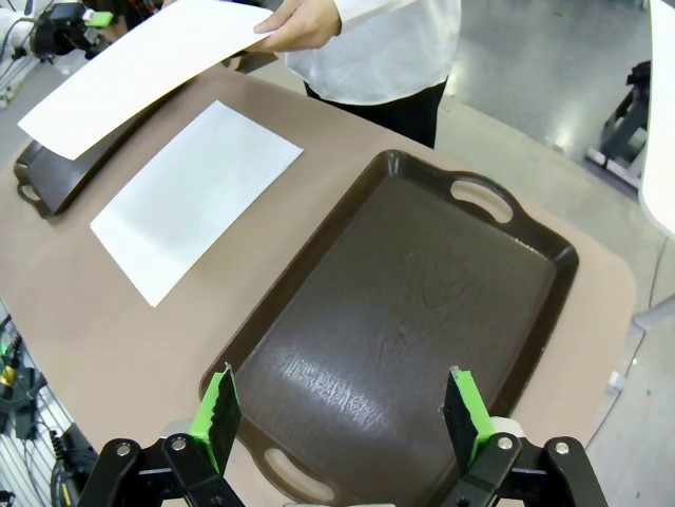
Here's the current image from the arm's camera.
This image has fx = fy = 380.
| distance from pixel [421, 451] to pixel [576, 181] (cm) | 166.7 |
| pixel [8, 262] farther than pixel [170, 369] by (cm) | 10.0 |
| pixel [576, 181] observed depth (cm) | 152.5 |
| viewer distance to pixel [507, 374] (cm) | 37.5 |
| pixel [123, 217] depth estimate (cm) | 51.7 |
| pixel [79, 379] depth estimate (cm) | 42.0 |
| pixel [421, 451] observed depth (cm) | 35.3 |
